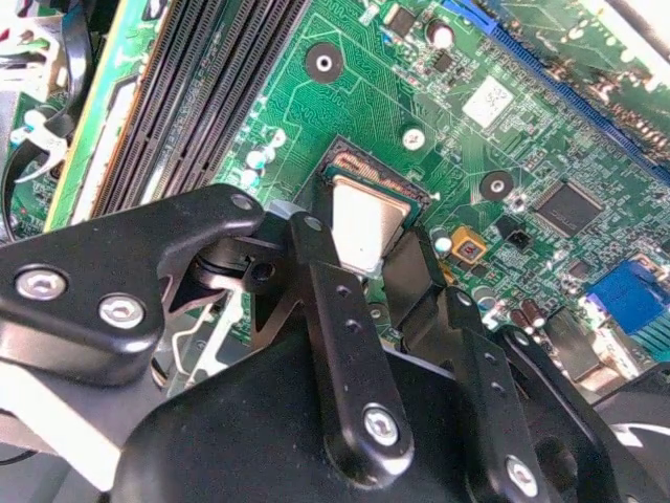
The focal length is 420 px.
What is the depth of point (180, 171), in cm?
14.6
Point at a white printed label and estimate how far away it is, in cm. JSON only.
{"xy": [492, 99], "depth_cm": 13.4}
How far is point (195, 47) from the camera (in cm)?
12.3
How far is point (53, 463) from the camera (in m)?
0.211
